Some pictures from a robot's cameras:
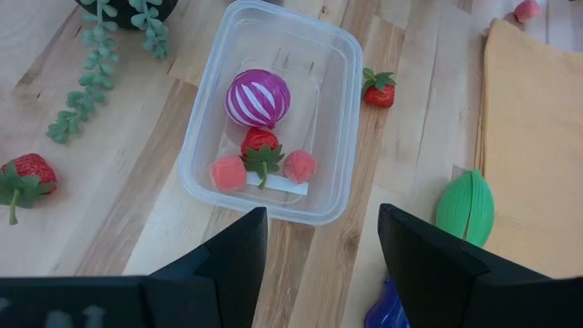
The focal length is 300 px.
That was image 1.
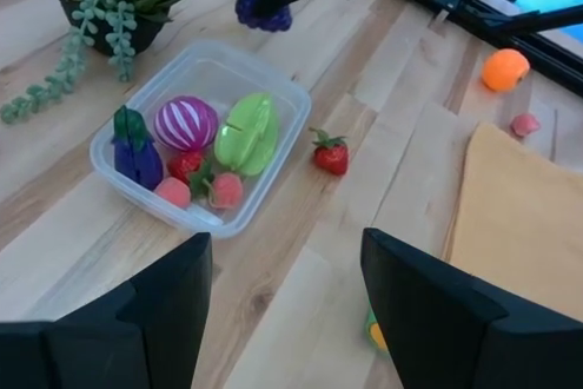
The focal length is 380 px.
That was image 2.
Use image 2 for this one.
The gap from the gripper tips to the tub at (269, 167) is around 7 inches.
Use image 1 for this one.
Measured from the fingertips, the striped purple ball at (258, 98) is 5 inches away.
